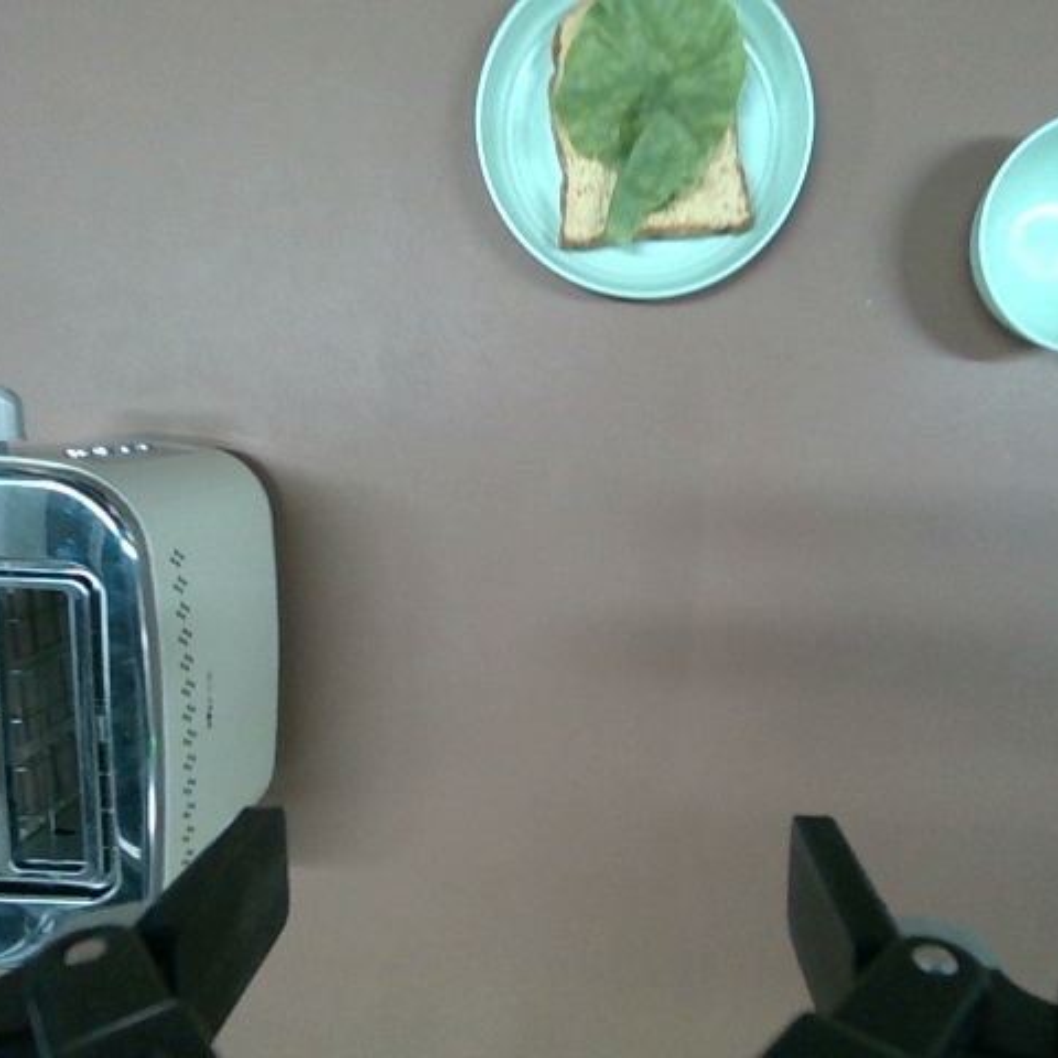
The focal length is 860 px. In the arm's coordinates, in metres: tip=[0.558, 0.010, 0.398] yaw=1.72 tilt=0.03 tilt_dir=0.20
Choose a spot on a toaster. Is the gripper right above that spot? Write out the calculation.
Toaster: at (104, 574)
Going straight down, the gripper lands at: (577, 562)
Gap right in the picture ≈ -0.211 m
Gap up in the picture ≈ 0.026 m
Picture right, in the arm's axes = (cos(yaw), sin(yaw)) = (cos(1.72), sin(1.72)) = (-0.149, 0.989)
Picture up, in the arm's axes = (-sin(yaw), cos(yaw)) = (-0.989, -0.149)
Move = gap right × picture right + gap up × picture up = -0.211 × (-0.149, 0.989) + 0.026 × (-0.989, -0.149) = (0.006, -0.213) m
Target = tip + move = (0.558, 0.010) + (0.006, -0.213) = (0.564, -0.203) m
Distance to move = √(0.006² + (-0.213)²) = 0.213 m
Lined up (within 0.02 m)? 0.213 ≥ 0.02, so no
